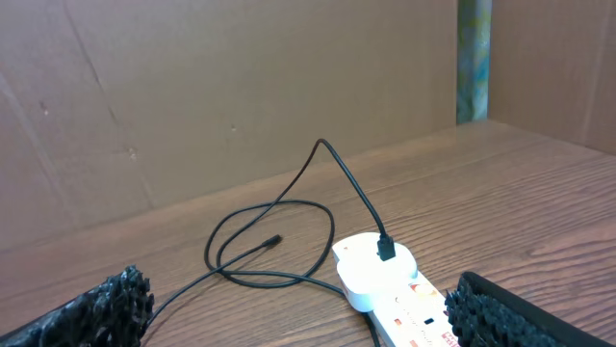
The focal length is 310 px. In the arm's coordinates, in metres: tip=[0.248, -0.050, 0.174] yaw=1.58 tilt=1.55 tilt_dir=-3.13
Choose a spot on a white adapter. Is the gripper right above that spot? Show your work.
White adapter: pixel (390, 292)
Spot straight below the gripper: below the image
Gap right in the image ≈ 0.044 m
Gap up in the image ≈ 0.128 m
Image right, in the arm's axes = (cos(yaw), sin(yaw)) = (cos(1.58), sin(1.58)) = (-0.009, 1.000)
Image up, in the arm's axes = (-sin(yaw), cos(yaw)) = (-1.000, -0.009)
Move = gap right * image right + gap up * image up = 0.044 * (-0.009, 1.000) + 0.128 * (-1.000, -0.009) = (-0.128, 0.043) m
New position = tip + move = (0.248, -0.050) + (-0.128, 0.043) = (0.120, -0.007) m
Length of the move = sqrt((-0.128)^2 + 0.043^2) = 0.135 m
Lined up (within 0.02 m)? 0.135 >= 0.02, so no
